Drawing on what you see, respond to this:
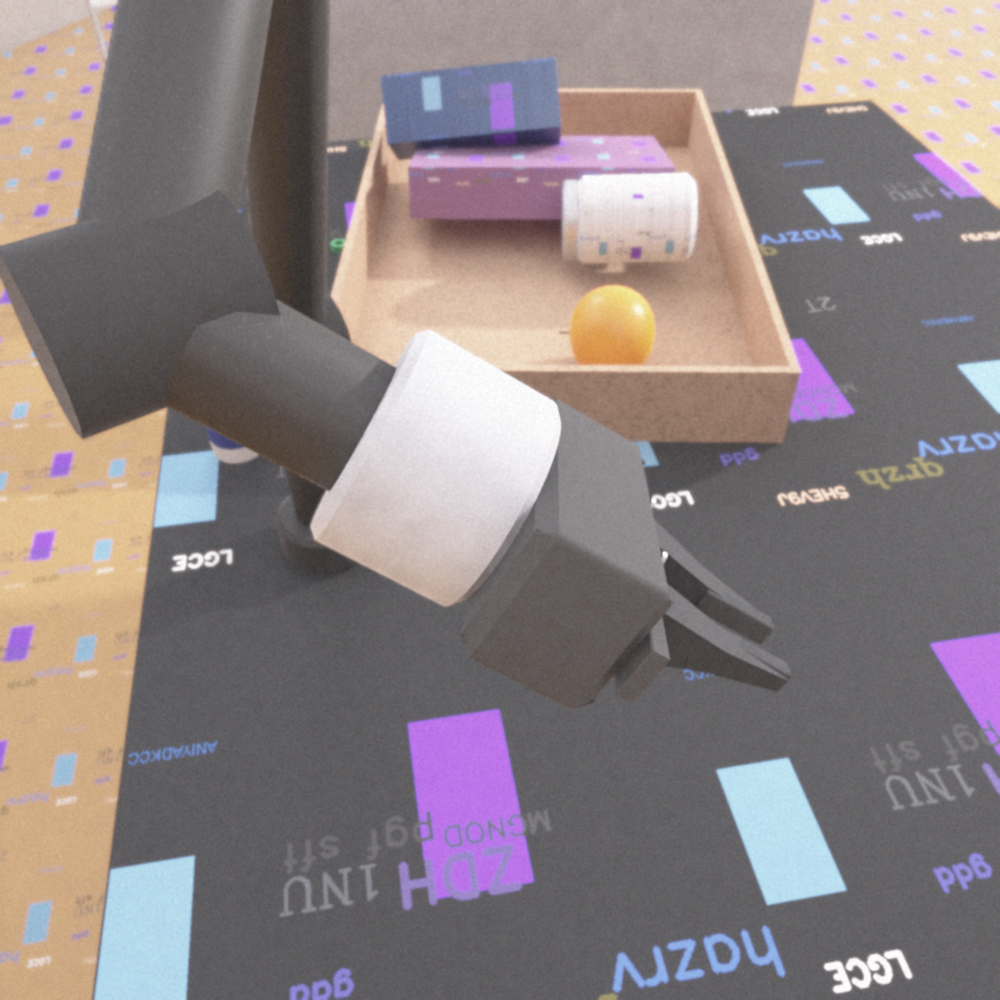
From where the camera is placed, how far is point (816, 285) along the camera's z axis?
1.000 meters

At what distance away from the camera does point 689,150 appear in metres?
1.229

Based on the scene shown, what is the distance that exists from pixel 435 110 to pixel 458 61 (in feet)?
1.700

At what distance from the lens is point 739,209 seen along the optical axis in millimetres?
965

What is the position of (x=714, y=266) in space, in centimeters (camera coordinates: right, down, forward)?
(23.3, -25.4, 102.3)

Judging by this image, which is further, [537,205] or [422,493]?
[537,205]

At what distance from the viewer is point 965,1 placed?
14.134 ft

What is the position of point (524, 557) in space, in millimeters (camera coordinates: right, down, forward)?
(6, 15, 247)

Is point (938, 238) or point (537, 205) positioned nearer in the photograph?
point (537, 205)

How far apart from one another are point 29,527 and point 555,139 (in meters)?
1.411

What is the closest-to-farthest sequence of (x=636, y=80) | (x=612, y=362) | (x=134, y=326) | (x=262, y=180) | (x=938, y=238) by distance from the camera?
1. (x=134, y=326)
2. (x=262, y=180)
3. (x=612, y=362)
4. (x=938, y=238)
5. (x=636, y=80)

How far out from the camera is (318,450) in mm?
263

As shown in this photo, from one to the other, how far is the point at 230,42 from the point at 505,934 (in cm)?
45.6

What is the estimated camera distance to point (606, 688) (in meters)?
0.636

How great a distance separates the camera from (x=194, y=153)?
0.257 m

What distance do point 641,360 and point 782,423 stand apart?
0.443ft

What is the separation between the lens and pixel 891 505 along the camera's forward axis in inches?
29.96
